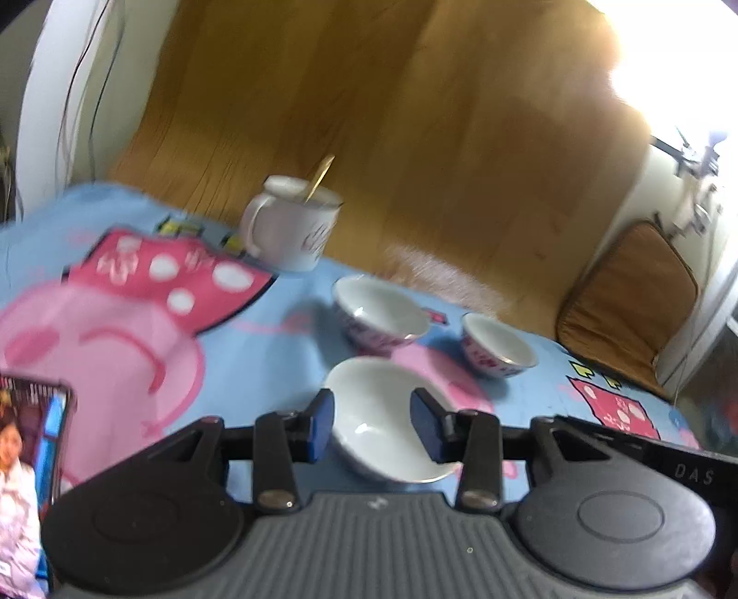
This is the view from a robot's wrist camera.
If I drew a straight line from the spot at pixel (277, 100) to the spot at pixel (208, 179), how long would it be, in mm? roughly 140 millimetres
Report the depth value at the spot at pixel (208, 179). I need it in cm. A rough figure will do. The depth is 39 centimetres.
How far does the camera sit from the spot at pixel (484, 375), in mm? That's 339 millimetres.
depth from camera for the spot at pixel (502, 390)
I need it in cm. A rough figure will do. 33 centimetres.
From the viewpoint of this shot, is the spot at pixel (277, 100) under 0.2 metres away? nope
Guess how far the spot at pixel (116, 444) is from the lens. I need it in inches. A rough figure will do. Close to 5 inches.
